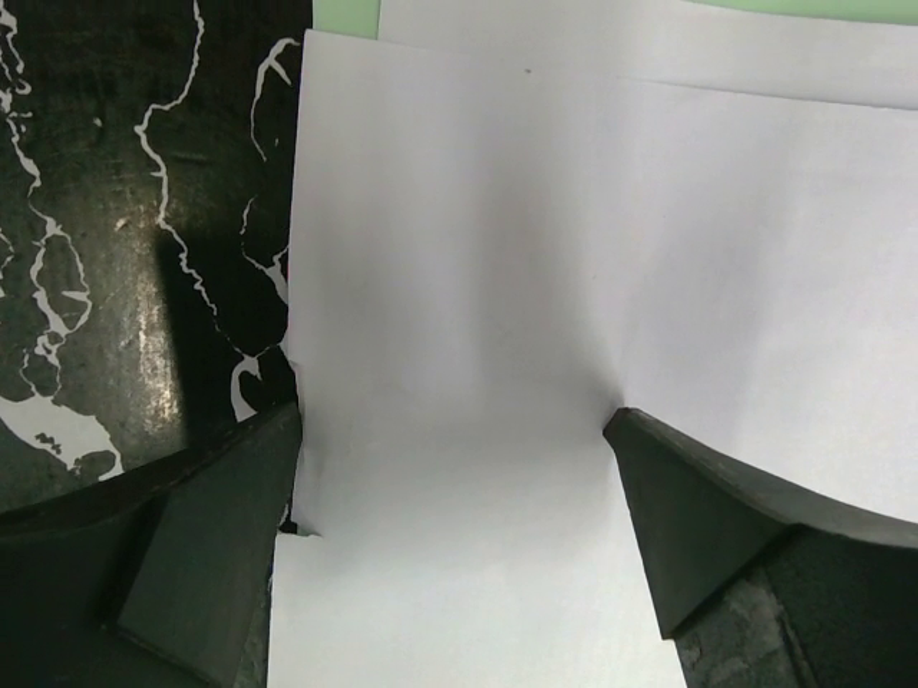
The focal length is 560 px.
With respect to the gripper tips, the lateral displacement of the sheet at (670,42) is 5 centimetres to the right.
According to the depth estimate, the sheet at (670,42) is 14 centimetres from the camera.
